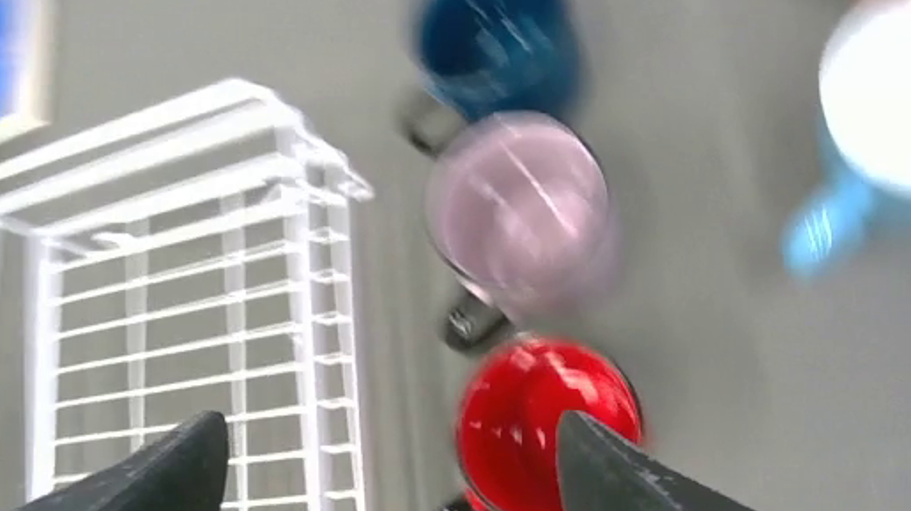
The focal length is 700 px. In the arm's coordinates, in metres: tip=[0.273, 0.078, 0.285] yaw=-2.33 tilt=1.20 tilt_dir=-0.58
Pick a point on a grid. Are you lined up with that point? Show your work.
Grid: at (190, 285)
Going straight down, the gripper lands at: (591, 493)
Offset right in the image: about -0.291 m
Offset up in the image: about 0.161 m
Image right, in the arm's axes = (cos(yaw), sin(yaw)) = (cos(-2.33), sin(-2.33)) = (-0.688, -0.725)
Image up, in the arm's axes = (-sin(yaw), cos(yaw)) = (0.725, -0.688)
Move = offset right * image right + offset up * image up = -0.291 * (-0.688, -0.725) + 0.161 * (0.725, -0.688) = (0.317, 0.100) m
Goal = tip + move = (0.273, 0.078) + (0.317, 0.100) = (0.590, 0.178) m
Length of the move = sqrt(0.317^2 + 0.100^2) = 0.332 m
Lined up (within 0.02 m)? 0.332 >= 0.02, so no
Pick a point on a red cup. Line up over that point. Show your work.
Red cup: at (536, 379)
Going straight down, the gripper lands at: (591, 493)
Offset right in the image: about -0.018 m
Offset up in the image: about 0.058 m
Image right, in the arm's axes = (cos(yaw), sin(yaw)) = (cos(-2.33), sin(-2.33)) = (-0.688, -0.725)
Image up, in the arm's axes = (-sin(yaw), cos(yaw)) = (0.725, -0.688)
Move = offset right * image right + offset up * image up = -0.018 * (-0.688, -0.725) + 0.058 * (0.725, -0.688) = (0.054, -0.027) m
Goal = tip + move = (0.273, 0.078) + (0.054, -0.027) = (0.327, 0.051) m
Length of the move = sqrt(0.054^2 + (-0.027)^2) = 0.060 m
Lined up before moving (within 0.02 m)? 0.060 >= 0.02, so no
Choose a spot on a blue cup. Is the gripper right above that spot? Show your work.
Blue cup: at (497, 38)
Going straight down, the gripper lands at: (591, 493)
Offset right in the image: about -0.028 m
Offset up in the image: about 0.271 m
Image right, in the arm's axes = (cos(yaw), sin(yaw)) = (cos(-2.33), sin(-2.33)) = (-0.688, -0.725)
Image up, in the arm's axes = (-sin(yaw), cos(yaw)) = (0.725, -0.688)
Move = offset right * image right + offset up * image up = -0.028 * (-0.688, -0.725) + 0.271 * (0.725, -0.688) = (0.216, -0.166) m
Goal = tip + move = (0.273, 0.078) + (0.216, -0.166) = (0.489, -0.088) m
Length of the move = sqrt(0.216^2 + (-0.166)^2) = 0.272 m
Lined up (within 0.02 m)? 0.272 >= 0.02, so no
